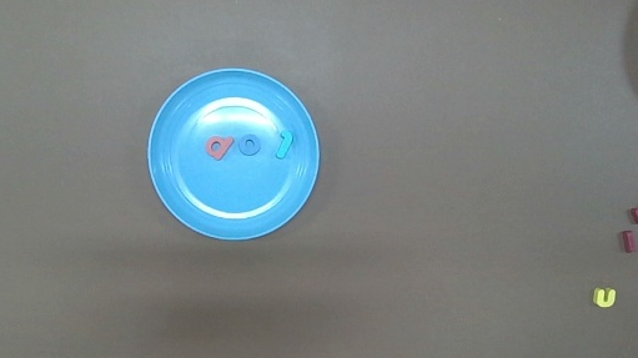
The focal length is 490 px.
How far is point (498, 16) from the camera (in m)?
0.565
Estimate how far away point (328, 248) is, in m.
0.605
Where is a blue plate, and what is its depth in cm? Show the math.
Location: (232, 146)
Edges: (149, 154), (319, 154)
Span in the image = 319 - 149 = 170 px
True span ≈ 19.7 cm
Depth = focal length × true span / span in the image = 490 × 19.7 / 170 = 56.8 cm
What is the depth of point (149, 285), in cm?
60.6
